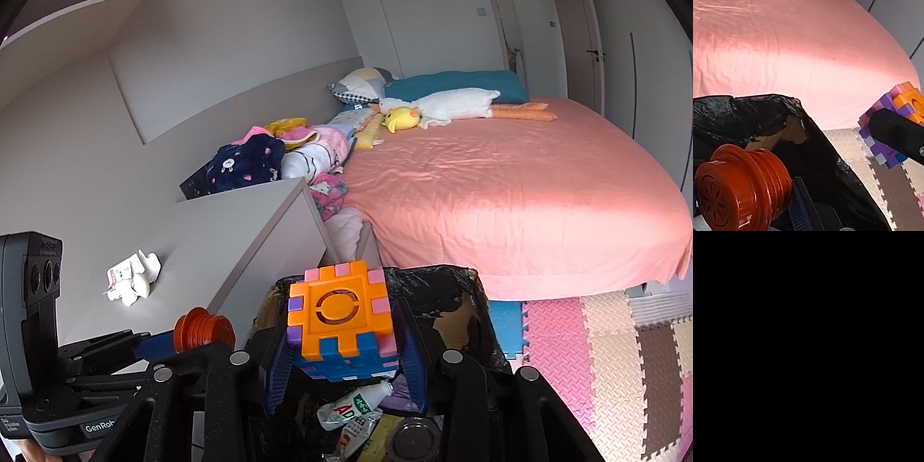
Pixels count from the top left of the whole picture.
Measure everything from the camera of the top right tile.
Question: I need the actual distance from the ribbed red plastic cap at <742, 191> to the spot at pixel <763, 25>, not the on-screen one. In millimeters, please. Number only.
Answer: 1000

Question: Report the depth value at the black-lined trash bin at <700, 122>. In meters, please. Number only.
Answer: 0.34

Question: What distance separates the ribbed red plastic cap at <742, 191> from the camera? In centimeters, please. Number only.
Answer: 9

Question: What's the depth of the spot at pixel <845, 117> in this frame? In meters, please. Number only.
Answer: 1.30

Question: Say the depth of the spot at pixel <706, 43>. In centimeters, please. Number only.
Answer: 78

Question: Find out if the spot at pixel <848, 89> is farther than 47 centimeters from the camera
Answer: Yes.

